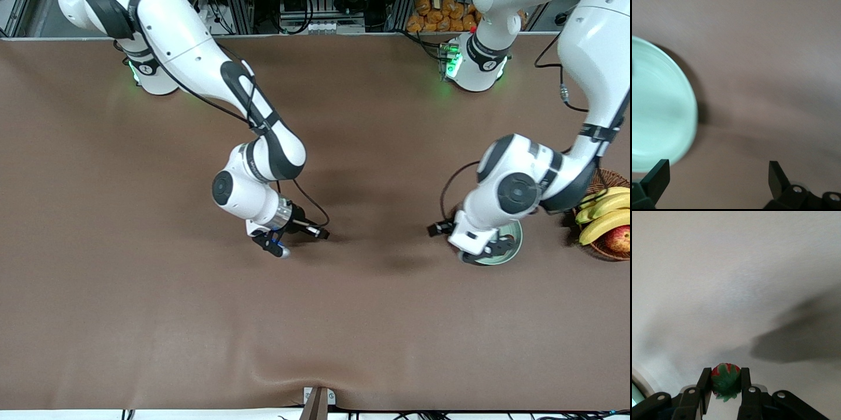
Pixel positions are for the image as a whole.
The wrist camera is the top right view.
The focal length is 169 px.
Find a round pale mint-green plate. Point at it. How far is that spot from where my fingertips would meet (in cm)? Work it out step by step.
Where the fingertips would meet: pixel (719, 170), depth ~ 16.4 cm
Round pale mint-green plate: pixel (683, 126), depth ~ 25.0 cm
Forward = object depth - fingertip depth = 25.0 - 16.4 = 8.6 cm
Right of the fingertips ~ -5.8 cm
Down from the fingertips ~ -3.2 cm
Distance = sqrt(forward**2 + right**2 + down**2) = sqrt(8.6**2 + (-5.8)**2 + (-3.2)**2) = 10.9 cm
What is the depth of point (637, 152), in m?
0.269
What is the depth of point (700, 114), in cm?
25.5
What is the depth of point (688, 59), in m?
0.235
